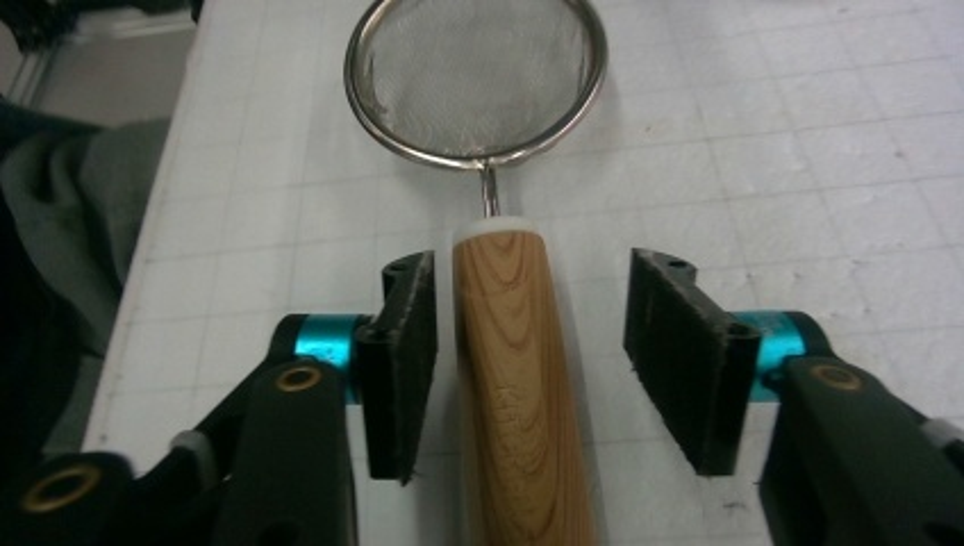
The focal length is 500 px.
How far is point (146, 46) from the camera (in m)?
1.189
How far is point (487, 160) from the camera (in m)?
0.105
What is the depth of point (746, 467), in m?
0.104
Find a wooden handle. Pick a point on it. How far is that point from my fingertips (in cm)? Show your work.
Where the fingertips would meet: at (521, 300), depth ≈ 11.2 cm
Wooden handle: at (517, 399), depth ≈ 9.2 cm
Forward = object depth − fingertip depth = 9.2 − 11.2 = -2.0 cm
Right of the fingertips ≈ -0.2 cm
Down from the fingertips ≈ 1.7 cm
Total distance = √(forward² + right² + down²) = √((-2.0)² + (-0.2)² + 1.7²) = 2.6 cm
